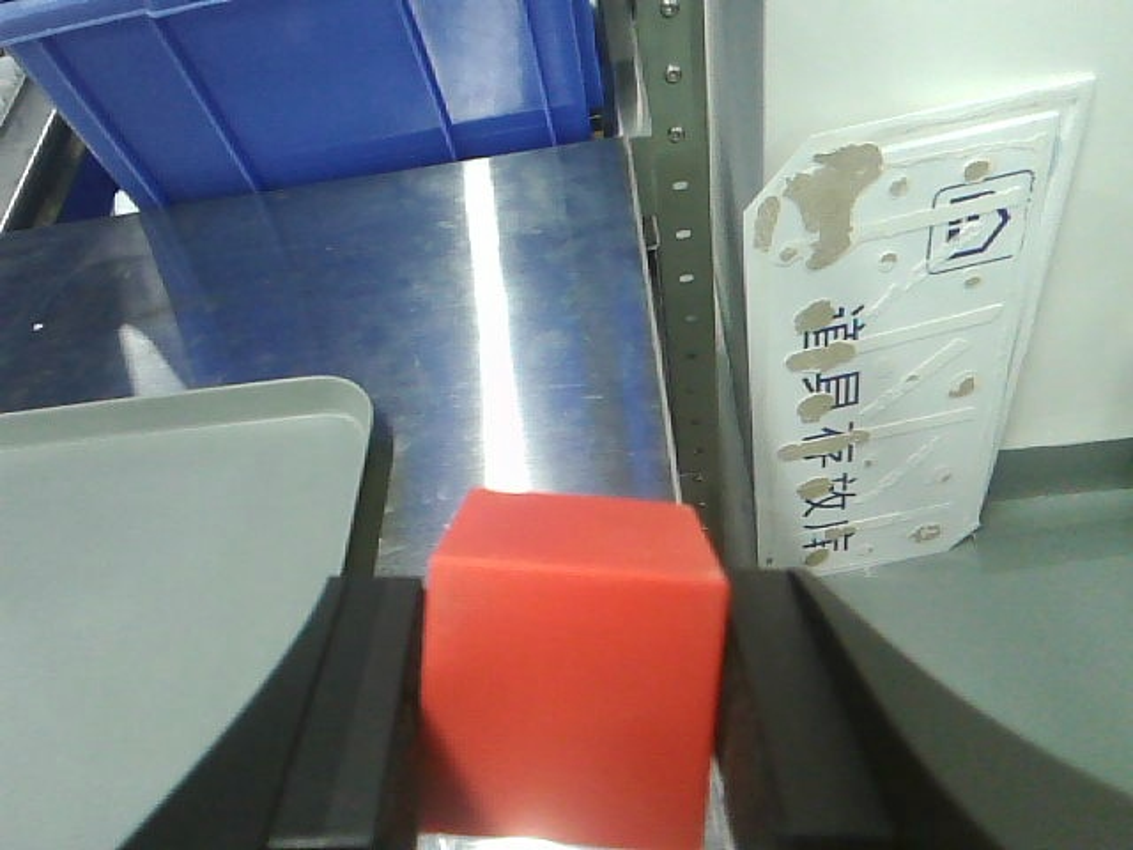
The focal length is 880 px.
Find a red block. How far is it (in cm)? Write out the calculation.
Position in the image: (576, 610)
Edges: (423, 656), (717, 681)
Apparent size = sqrt((717 - 423)^2 + (681 - 656)^2) = 295 px
Actual size: about 3.3 cm
Depth = focal length * actual size / apparent size = 880 * 3.3 / 295 = 9.8 cm
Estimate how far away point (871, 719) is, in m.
0.082
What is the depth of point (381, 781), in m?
0.078
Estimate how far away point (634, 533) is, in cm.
11.0
